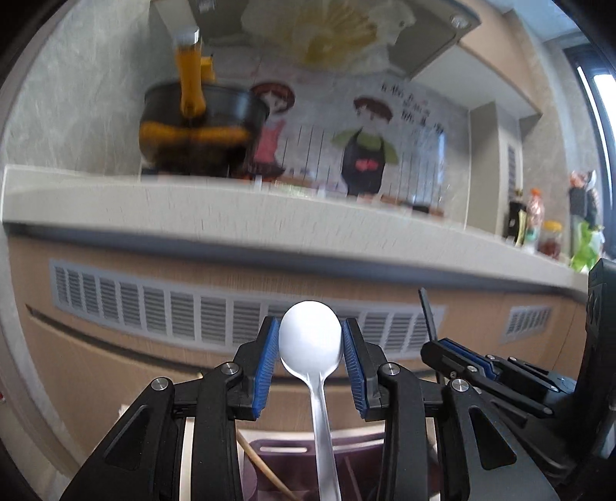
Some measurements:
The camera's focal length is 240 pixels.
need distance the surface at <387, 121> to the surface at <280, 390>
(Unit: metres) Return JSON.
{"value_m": 0.925}
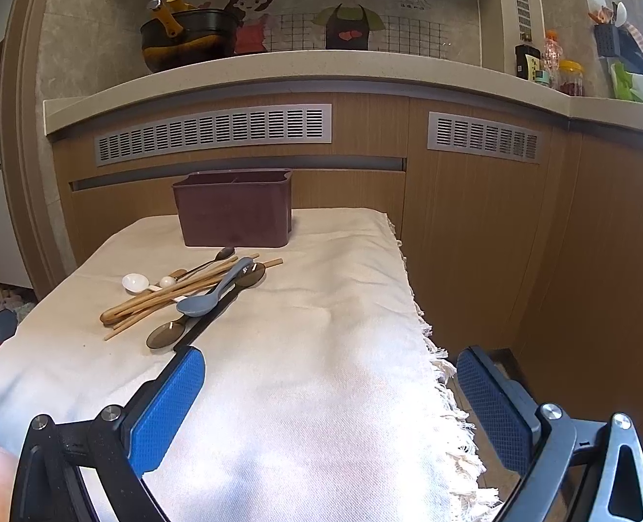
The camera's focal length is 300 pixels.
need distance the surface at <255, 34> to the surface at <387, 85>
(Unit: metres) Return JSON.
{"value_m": 0.759}
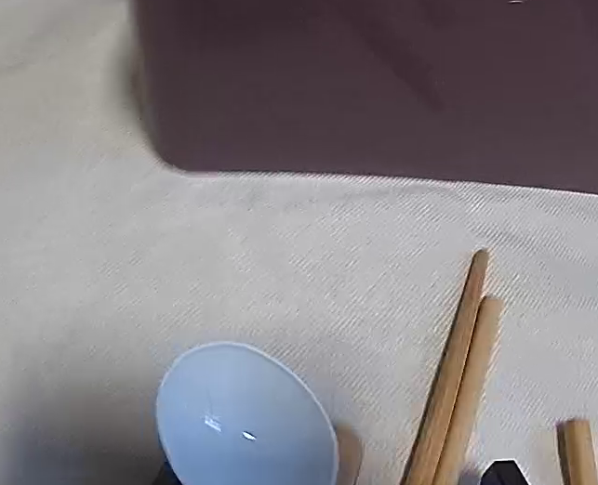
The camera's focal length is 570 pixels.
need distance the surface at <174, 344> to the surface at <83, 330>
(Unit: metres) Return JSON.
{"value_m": 0.025}
